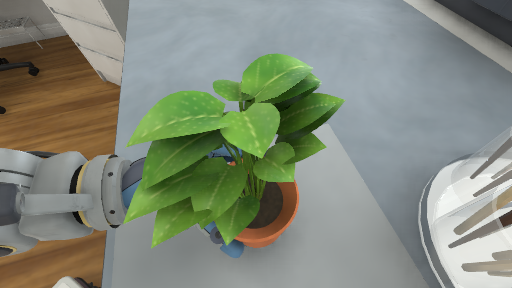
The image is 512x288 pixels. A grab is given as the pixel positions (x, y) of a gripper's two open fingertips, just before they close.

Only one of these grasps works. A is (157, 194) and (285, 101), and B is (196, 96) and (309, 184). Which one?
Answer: B

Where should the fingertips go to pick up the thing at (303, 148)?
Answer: [[216, 95], [315, 168]]

